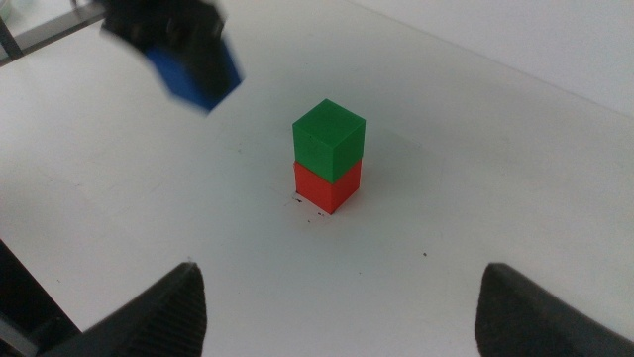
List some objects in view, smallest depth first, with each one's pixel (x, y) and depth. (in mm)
1. green cube: [329, 140], 399 mm
2. red cube: [328, 196], 451 mm

